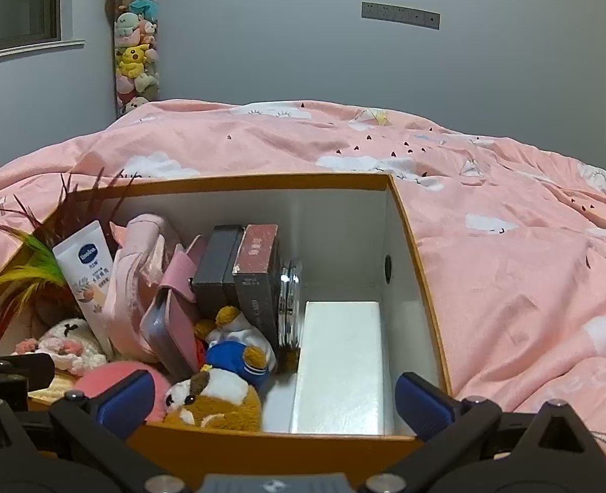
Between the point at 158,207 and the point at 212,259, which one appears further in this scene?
the point at 158,207

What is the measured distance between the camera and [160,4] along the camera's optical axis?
1.847 meters

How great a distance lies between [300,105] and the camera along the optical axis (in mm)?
1207

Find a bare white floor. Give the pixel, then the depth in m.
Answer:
(277, 406), 0.244 m

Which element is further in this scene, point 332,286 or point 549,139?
point 549,139

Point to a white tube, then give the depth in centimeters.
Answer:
(90,276), 25.4 centimeters

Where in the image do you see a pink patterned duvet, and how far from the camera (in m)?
(534, 261), 0.307 m

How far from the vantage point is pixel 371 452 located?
4.34 inches

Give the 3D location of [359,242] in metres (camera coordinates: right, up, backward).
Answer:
(0.049, 0.004, -0.327)

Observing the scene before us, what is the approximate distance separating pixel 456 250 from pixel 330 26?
193.9 cm

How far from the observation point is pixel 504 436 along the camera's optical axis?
0.076 m

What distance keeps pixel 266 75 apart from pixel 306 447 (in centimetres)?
220.0

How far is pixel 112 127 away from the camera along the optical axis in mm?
1025

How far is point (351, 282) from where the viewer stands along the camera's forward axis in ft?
1.150

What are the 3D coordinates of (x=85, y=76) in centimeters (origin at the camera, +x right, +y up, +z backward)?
(-118.5, 99.1, -169.9)

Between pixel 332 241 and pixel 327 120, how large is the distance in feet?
2.844

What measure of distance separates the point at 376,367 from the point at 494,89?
85.79 inches

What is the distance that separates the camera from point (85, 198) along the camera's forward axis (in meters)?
0.315

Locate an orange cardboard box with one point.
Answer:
[273,444]

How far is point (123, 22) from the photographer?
5.662ft

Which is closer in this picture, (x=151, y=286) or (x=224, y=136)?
(x=151, y=286)
